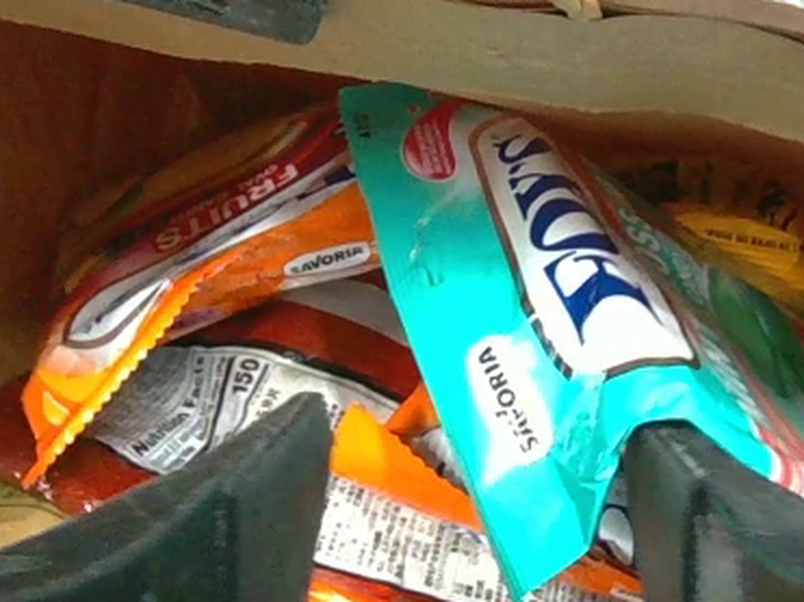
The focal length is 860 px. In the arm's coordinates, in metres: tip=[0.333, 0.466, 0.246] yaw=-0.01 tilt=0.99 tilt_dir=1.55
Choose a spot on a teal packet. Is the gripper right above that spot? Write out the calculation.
Teal packet: pixel (568, 323)
Spot straight below the gripper: (492, 404)
Error right in the picture ≈ 0.013 m
Error up in the picture ≈ 0.013 m
Picture right, in the arm's axes = (cos(yaw), sin(yaw)) = (cos(-0.01), sin(-0.01)) = (1.000, -0.010)
Picture up, in the arm's axes = (-sin(yaw), cos(yaw)) = (0.010, 1.000)
Move = error right × picture right + error up × picture up = 0.013 × (1.000, -0.010) + 0.013 × (0.010, 1.000) = (0.013, 0.013) m
New position = tip + move = (0.333, 0.466) + (0.013, 0.013) = (0.346, 0.479) m
Length of the move = √(0.013² + 0.013²) = 0.018 m
Lined up (within 0.02 m)? 0.018 < 0.02, so yes
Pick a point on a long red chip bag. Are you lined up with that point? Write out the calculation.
Long red chip bag: pixel (261, 215)
Spot straight below the gripper: (492, 404)
Error right in the picture ≈ -0.060 m
Error up in the picture ≈ 0.047 m
Picture right, in the arm's axes = (cos(yaw), sin(yaw)) = (cos(-0.01), sin(-0.01)) = (1.000, -0.010)
Picture up, in the arm's axes = (-sin(yaw), cos(yaw)) = (0.010, 1.000)
Move = error right × picture right + error up × picture up = -0.060 × (1.000, -0.010) + 0.047 × (0.010, 1.000) = (-0.060, 0.048) m
New position = tip + move = (0.333, 0.466) + (-0.060, 0.048) = (0.273, 0.514) m
Length of the move = √((-0.060)² + 0.048²) = 0.077 m
Lined up (within 0.02 m)? 0.077 ≥ 0.02, so no
